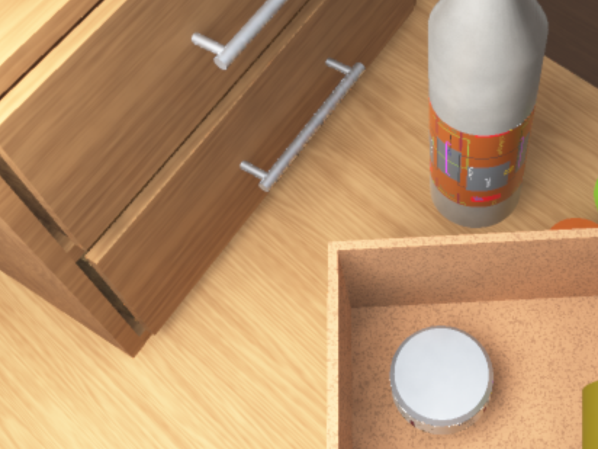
**Question:** How far does the can at x=441, y=379 lie from the point of view of this shot, in mm?
**Answer:** About 674 mm

**Question:** Please tell me the depth of the spot at pixel x=486, y=429 as seen from the camera. Use mm.
**Answer:** About 684 mm

**Question:** The spot at pixel x=353, y=384 is how far from the camera, in mm?
**Answer:** About 719 mm

**Question:** does the spot at pixel x=407, y=414 sit closer to the lens than the spot at pixel x=170, y=57 does
**Answer:** No

**Question:** The spot at pixel x=420, y=334 and the spot at pixel x=337, y=397: which one is nearer to the camera?
**Answer:** The spot at pixel x=337, y=397

